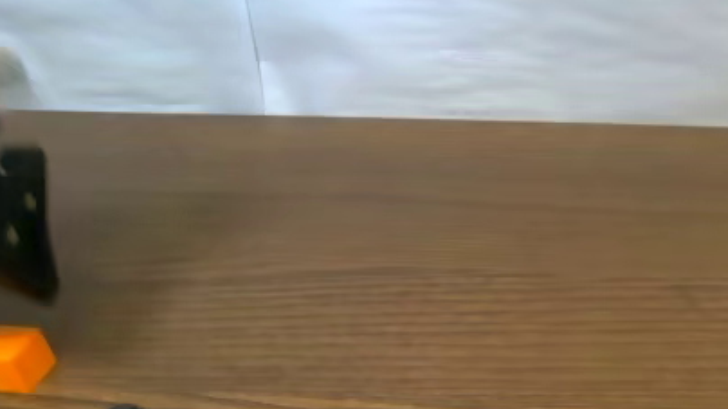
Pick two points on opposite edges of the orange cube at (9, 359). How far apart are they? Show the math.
Physical size ≈ 3.6 cm
Endpoints: (9, 327), (9, 391)
Size in pixels = 391 − 327 = 64 px
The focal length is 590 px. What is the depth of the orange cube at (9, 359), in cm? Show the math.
Depth = focal length × physical size ÷ size in pixels = 590 × 3.6 ÷ 64 = 33.2 cm
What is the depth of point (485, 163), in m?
0.542
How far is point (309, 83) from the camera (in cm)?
61.6
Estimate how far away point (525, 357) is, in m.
0.344
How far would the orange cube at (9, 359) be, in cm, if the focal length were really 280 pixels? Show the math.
Depth = focal length × physical size ÷ size in pixels = 280 × 3.6 ÷ 64 = 15.8 cm
